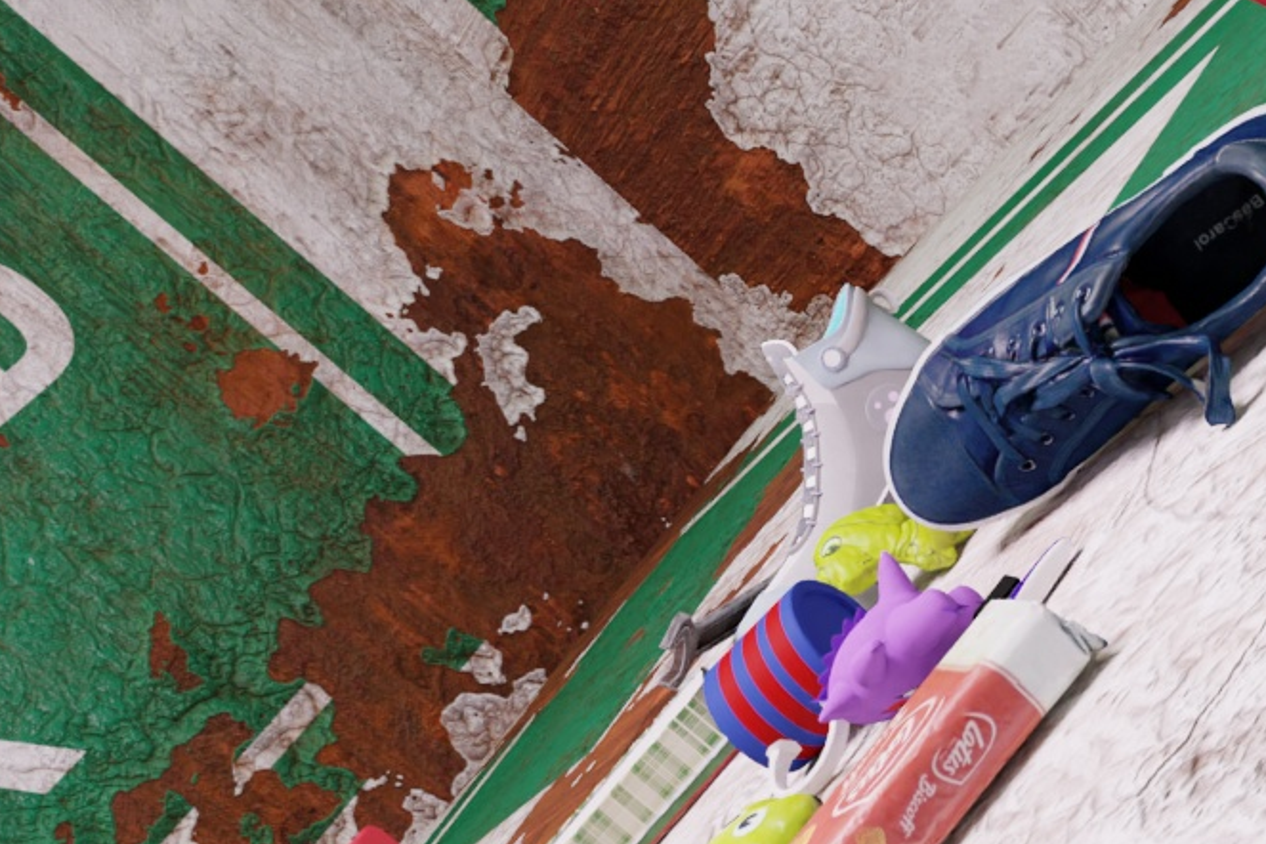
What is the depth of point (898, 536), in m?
1.021
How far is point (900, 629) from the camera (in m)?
0.824
